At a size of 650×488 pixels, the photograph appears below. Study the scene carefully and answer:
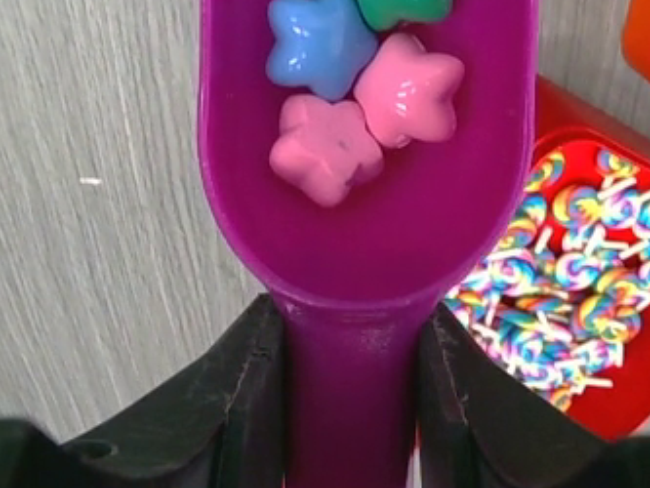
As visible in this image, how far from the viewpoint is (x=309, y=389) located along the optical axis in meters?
0.127

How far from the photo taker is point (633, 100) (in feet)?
1.188

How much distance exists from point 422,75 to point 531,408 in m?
0.058

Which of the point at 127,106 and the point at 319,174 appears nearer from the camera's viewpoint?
the point at 319,174

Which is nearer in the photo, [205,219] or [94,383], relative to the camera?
[205,219]

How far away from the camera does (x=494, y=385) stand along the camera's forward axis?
0.096 metres

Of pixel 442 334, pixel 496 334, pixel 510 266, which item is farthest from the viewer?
pixel 496 334

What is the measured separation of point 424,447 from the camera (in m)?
0.113

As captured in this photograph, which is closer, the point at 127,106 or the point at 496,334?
the point at 127,106

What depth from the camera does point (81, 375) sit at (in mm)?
394

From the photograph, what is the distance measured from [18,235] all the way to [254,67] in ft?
0.803

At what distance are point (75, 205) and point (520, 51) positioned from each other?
0.832 feet

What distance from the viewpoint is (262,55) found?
12.6 cm

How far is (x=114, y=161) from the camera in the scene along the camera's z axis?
325 mm

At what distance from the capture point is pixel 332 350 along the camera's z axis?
0.407 ft

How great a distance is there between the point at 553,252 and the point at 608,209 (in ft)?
0.118

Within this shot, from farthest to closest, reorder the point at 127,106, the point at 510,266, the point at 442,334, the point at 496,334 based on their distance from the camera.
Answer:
1. the point at 496,334
2. the point at 510,266
3. the point at 127,106
4. the point at 442,334

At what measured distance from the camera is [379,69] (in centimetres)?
12.3

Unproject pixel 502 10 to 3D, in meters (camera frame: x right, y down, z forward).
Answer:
(0.029, -0.038, 0.122)

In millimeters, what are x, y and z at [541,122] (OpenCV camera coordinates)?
(88, -50, 305)

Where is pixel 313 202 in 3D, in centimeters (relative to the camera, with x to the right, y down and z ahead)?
(-0.2, -0.7, 12.7)

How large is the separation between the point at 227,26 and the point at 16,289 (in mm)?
267

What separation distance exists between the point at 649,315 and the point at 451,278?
0.364 metres
